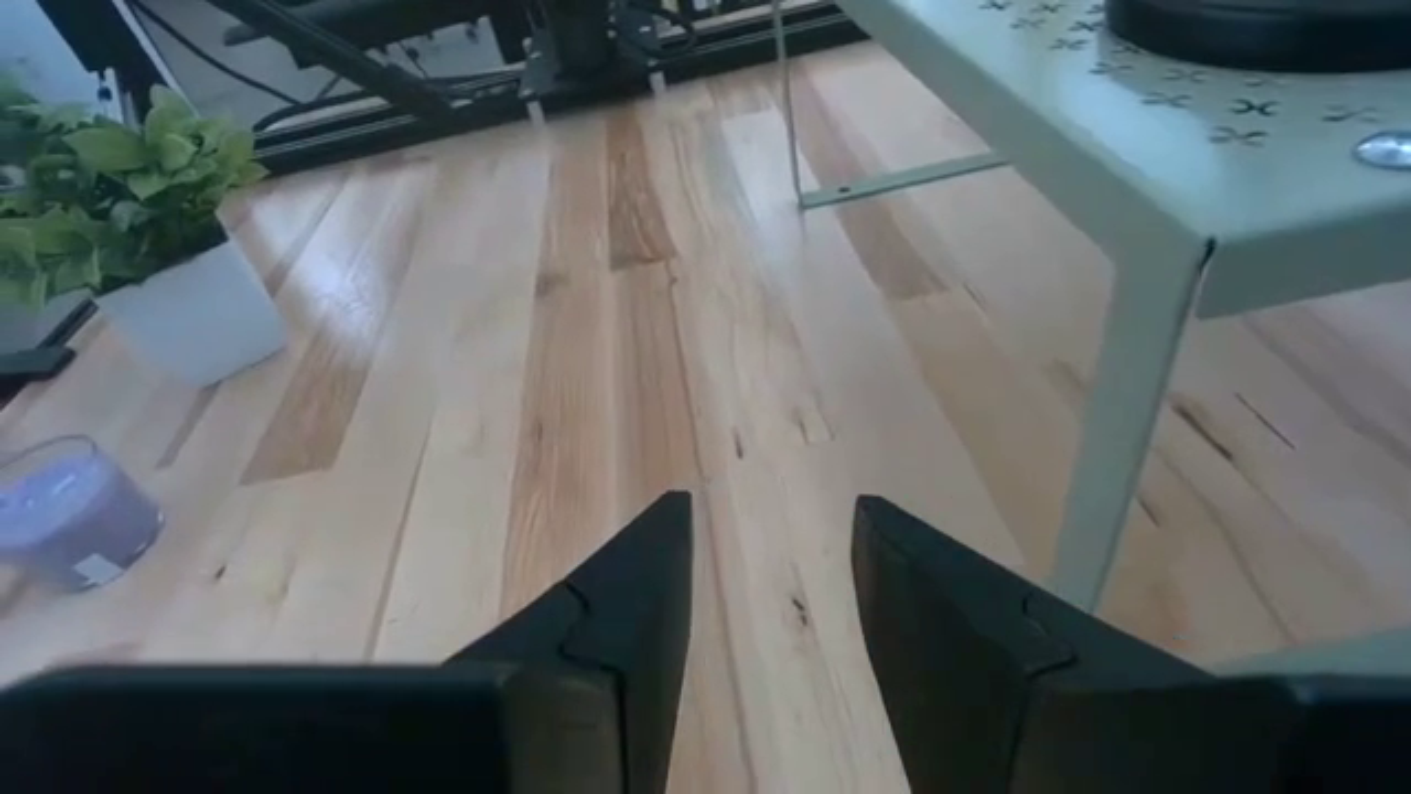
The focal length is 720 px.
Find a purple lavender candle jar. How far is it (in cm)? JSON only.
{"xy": [80, 521], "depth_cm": 28.3}
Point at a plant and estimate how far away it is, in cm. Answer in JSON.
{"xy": [115, 195], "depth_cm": 31.5}
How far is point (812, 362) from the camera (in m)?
0.32
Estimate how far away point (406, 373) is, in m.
0.37
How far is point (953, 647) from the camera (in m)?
0.07
